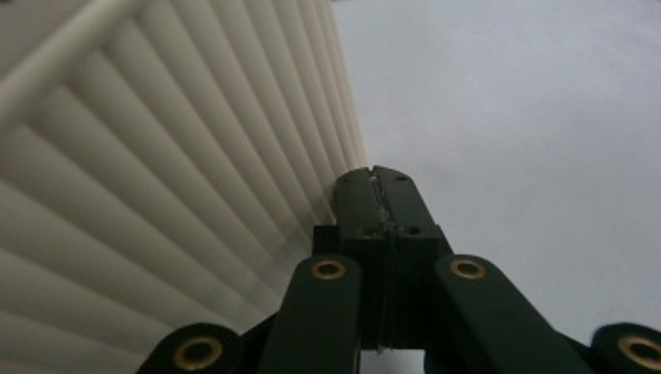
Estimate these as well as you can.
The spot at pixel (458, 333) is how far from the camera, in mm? 61 mm
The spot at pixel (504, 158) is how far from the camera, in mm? 150 mm
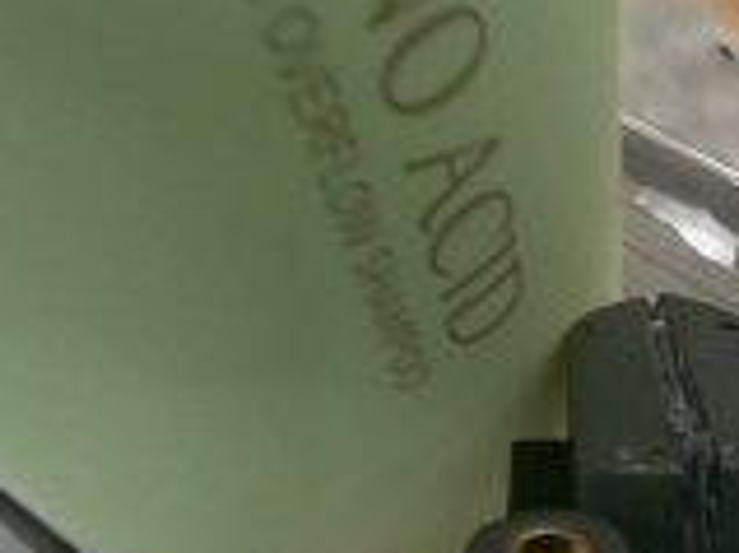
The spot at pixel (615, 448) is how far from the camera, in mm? 80 mm
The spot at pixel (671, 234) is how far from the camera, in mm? 222 mm
